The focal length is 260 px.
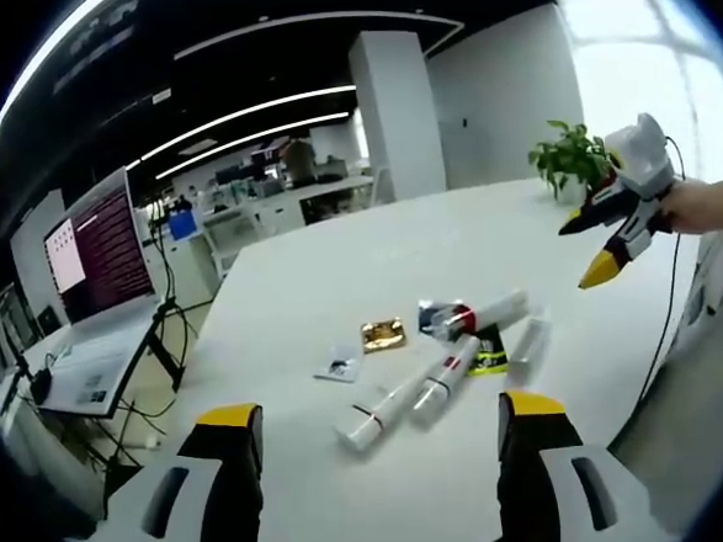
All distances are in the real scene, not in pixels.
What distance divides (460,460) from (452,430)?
3.7cm

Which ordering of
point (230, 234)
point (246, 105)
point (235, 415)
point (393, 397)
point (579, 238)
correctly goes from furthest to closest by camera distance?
point (246, 105) > point (230, 234) > point (579, 238) > point (393, 397) > point (235, 415)

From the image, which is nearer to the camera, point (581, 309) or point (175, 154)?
point (581, 309)

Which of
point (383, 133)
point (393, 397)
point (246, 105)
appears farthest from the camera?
point (246, 105)

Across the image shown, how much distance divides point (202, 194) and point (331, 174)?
313.3 cm

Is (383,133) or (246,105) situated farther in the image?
(246,105)

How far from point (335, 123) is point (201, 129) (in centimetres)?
287.7

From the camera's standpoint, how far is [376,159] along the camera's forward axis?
119.81 inches

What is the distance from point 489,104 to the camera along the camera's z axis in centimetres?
244.6

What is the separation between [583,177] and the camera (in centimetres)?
67.4

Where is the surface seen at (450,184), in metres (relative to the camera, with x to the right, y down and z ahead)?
(1.390, -1.385, 3.807)

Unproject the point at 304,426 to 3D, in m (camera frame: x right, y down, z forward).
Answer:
(-0.069, 0.182, 0.263)

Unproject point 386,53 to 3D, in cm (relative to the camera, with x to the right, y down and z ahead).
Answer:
(24.6, -252.9, 223.9)

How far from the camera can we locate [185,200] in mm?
4164

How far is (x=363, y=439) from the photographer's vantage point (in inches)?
8.49

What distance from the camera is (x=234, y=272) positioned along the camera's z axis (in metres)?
0.811

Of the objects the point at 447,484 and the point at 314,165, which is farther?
the point at 314,165

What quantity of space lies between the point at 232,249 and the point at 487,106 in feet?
10.609

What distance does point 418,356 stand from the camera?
0.333m

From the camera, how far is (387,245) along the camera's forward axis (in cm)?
72.7

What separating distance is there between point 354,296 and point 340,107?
5.817m

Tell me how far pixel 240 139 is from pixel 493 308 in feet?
19.369

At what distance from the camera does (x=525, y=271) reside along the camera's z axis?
452mm
